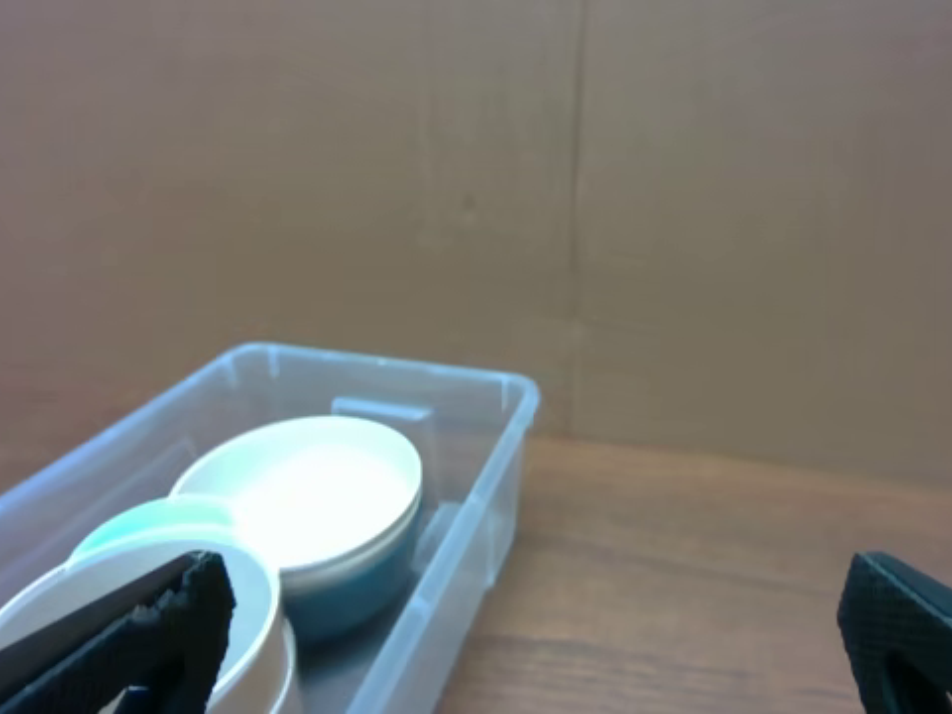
> How much do the fingers need to go left or right to get in line with the container at <461, 409>, in centimeters? Round it.
6 cm to the left
> The white bowl at <121, 562>: left or right of the hand?
left
> how far do I still have to push forward to be even with the container at <461, 409>
(Unit: centimeters) Round it.
about 39 cm
